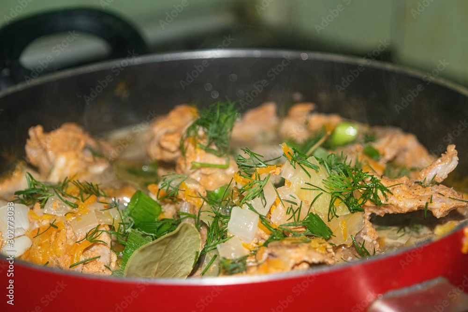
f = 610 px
1. From the viewpoint of this shot, is the browned meat piece at (292, 255) under 140 mm away? (Y/N)
N.
2. Please report the distance between the lens and the chopped onion at (345, 227).
316 mm.
3. Answer this for the image: the point at (419, 152) closer to the camera than the white onion piece at (313, 180)? (Y/N)
N.
4. Tell me if the point at (63, 230) is farther away than the point at (76, 80). (Y/N)
N.
5. depth of the point at (207, 132)
406 mm.
